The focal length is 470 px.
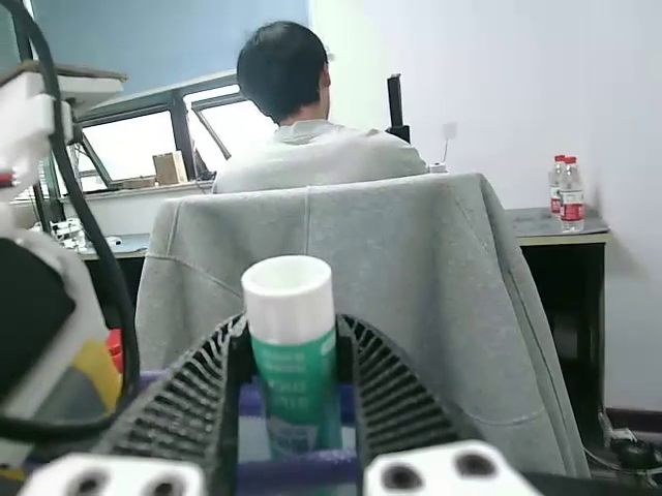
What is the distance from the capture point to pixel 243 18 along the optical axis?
2.000 metres

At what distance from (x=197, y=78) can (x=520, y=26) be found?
1.358 meters

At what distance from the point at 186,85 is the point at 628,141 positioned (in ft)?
5.812

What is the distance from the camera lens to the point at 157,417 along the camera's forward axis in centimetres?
8.8

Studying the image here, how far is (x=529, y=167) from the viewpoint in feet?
5.384

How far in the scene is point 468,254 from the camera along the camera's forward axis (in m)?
0.459

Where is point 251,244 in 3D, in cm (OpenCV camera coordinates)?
(-8.0, 0.4, 51.2)

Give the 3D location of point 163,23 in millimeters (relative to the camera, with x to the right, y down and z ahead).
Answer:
(-738, -999, 2163)

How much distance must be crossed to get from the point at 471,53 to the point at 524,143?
14.68 inches

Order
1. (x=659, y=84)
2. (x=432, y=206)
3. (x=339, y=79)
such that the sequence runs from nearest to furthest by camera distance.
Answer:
(x=432, y=206) → (x=659, y=84) → (x=339, y=79)

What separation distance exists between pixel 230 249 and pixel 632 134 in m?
1.405

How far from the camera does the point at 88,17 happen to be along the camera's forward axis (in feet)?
7.621

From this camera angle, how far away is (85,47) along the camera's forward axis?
236.9 centimetres

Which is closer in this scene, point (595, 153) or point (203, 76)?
point (595, 153)

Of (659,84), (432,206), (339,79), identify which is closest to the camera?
(432,206)

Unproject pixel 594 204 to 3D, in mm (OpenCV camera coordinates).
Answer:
(866, -119, 1518)

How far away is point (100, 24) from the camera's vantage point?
90.72 inches

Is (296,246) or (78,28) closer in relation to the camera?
(296,246)

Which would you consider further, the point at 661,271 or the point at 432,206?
the point at 661,271

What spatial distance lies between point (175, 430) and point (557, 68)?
69.55 inches

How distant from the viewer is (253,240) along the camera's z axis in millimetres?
511

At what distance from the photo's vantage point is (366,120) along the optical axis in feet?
6.271

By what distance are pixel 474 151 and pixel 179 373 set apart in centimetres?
176.9
